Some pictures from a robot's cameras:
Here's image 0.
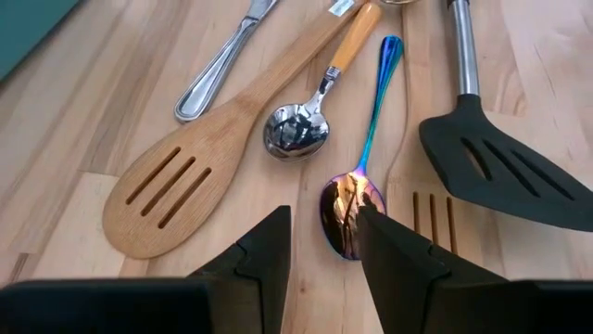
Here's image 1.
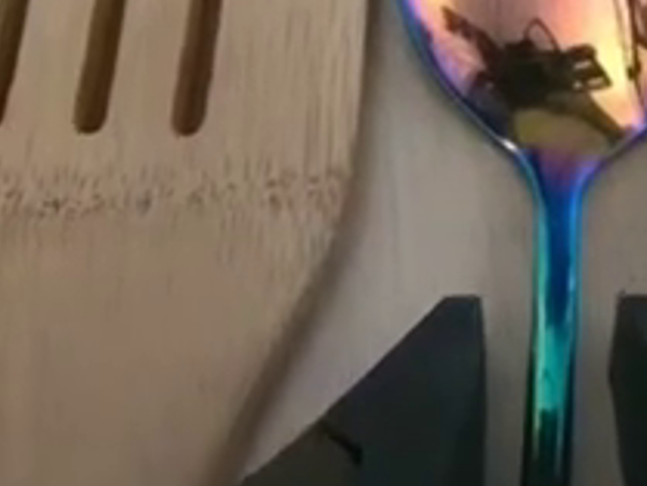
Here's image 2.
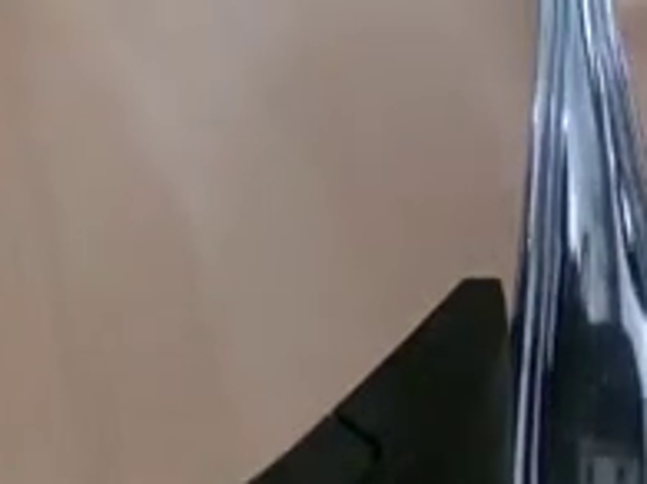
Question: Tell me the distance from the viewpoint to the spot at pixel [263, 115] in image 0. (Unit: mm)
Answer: Maybe 213 mm.

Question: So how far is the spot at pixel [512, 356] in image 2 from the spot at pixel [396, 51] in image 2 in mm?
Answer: It comes to 78 mm.

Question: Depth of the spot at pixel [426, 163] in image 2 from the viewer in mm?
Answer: About 151 mm from the camera.

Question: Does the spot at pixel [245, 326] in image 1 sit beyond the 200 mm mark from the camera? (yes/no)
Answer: no

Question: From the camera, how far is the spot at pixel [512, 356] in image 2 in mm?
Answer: 98 mm, roughly.

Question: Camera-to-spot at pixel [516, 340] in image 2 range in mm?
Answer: Roughly 100 mm.

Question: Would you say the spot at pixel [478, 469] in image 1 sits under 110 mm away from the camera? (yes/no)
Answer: yes

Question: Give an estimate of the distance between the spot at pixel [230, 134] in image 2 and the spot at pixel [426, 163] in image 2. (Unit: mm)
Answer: Straight line: 29 mm.

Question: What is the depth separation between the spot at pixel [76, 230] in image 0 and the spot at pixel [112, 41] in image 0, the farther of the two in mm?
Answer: Just about 59 mm.

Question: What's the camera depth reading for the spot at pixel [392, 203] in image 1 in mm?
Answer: About 112 mm from the camera.

